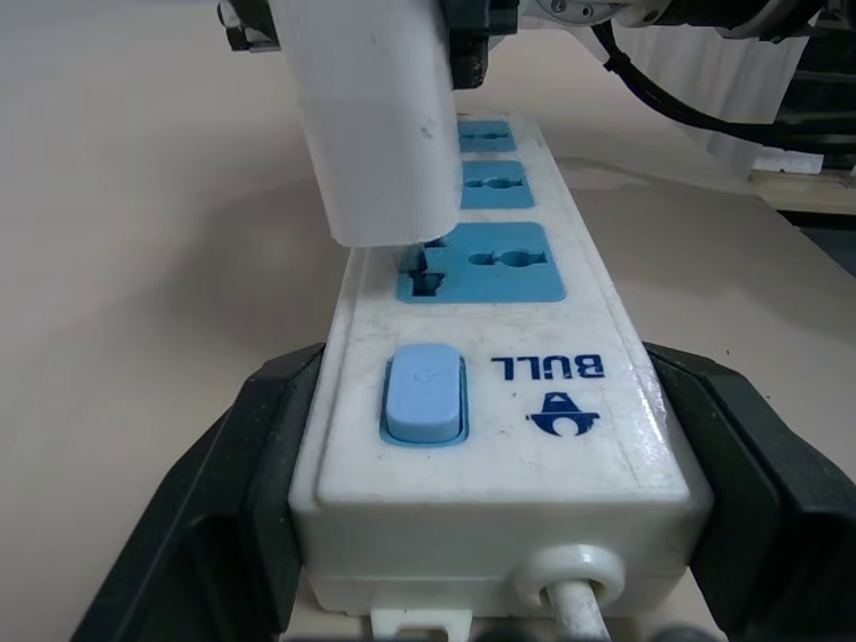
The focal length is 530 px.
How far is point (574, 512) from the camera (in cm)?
6.8
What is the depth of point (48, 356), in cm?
13.6
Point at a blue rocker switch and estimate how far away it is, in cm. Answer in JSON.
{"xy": [425, 391], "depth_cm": 7.8}
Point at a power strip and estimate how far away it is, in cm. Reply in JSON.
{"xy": [571, 480], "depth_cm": 6.9}
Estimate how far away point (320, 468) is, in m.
0.072
